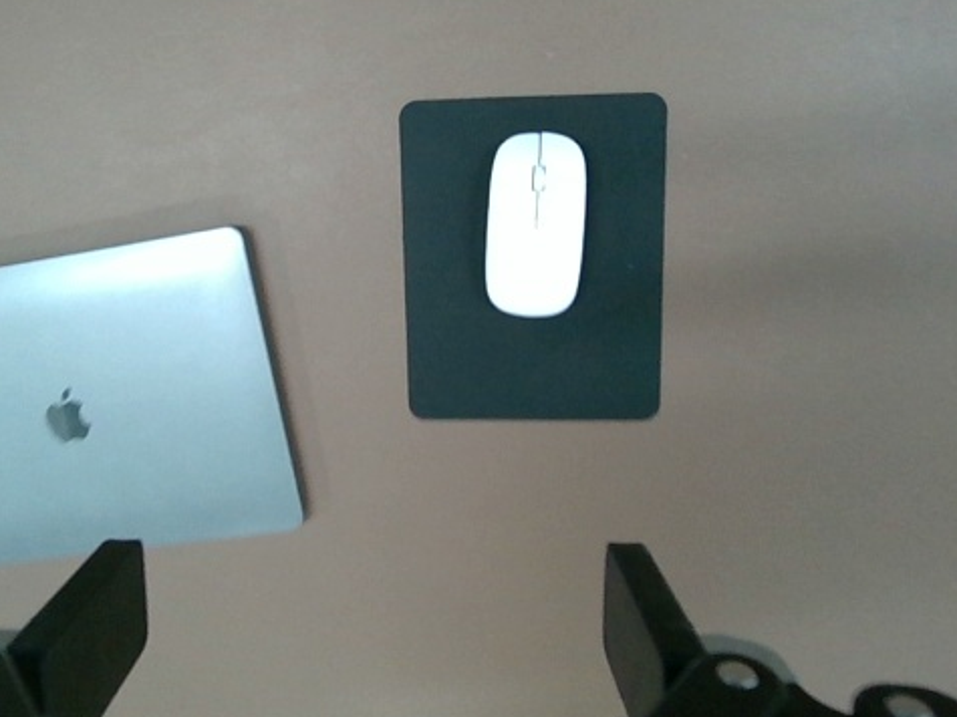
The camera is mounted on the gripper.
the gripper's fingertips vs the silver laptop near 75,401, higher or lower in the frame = lower
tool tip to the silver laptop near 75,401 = 435 millimetres
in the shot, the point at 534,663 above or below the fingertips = below
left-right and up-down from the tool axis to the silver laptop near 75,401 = left by 229 millimetres / down by 48 millimetres
